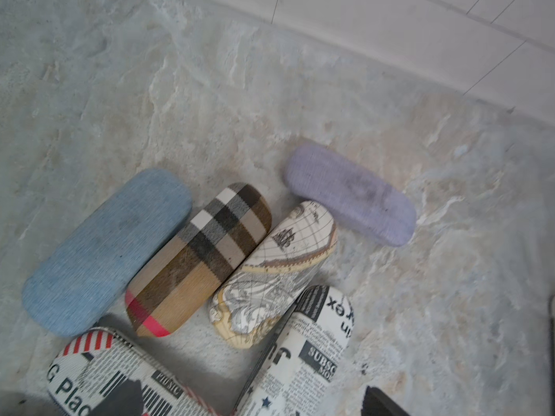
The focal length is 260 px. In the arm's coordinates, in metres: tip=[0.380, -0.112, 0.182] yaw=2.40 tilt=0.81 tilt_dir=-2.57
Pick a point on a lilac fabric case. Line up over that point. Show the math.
Lilac fabric case: pixel (324, 177)
Going straight down, the gripper lands at: (209, 352)
Gap right in the picture ≈ 0.109 m
Gap up in the picture ≈ 0.164 m
Picture right, in the arm's axes = (cos(yaw), sin(yaw)) = (cos(2.40), sin(2.40)) = (-0.737, 0.675)
Picture up, in the arm's axes = (-sin(yaw), cos(yaw)) = (-0.675, -0.737)
Move = gap right · picture right + gap up · picture up = 0.109 · (-0.737, 0.675) + 0.164 · (-0.675, -0.737) = (-0.191, -0.047) m
Goal = tip + move = (0.380, -0.112) + (-0.191, -0.047) = (0.189, -0.159) m
Distance to move = √((-0.191)² + (-0.047)²) = 0.197 m
Already lined up (within 0.02 m)? 0.197 ≥ 0.02, so no
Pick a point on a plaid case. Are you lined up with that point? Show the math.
Plaid case: pixel (180, 277)
Going straight down, the gripper lands at: (209, 352)
Gap right in the picture ≈ -0.031 m
Gap up in the picture ≈ 0.058 m
Picture right, in the arm's axes = (cos(yaw), sin(yaw)) = (cos(2.40), sin(2.40)) = (-0.737, 0.675)
Picture up, in the arm's axes = (-sin(yaw), cos(yaw)) = (-0.675, -0.737)
Move = gap right · picture right + gap up · picture up = -0.031 · (-0.737, 0.675) + 0.058 · (-0.675, -0.737) = (-0.016, -0.064) m
Goal = tip + move = (0.380, -0.112) + (-0.016, -0.064) = (0.364, -0.176) m
Distance to move = √((-0.016)² + (-0.064)²) = 0.066 m
Lined up (within 0.02 m)? 0.066 ≥ 0.02, so no
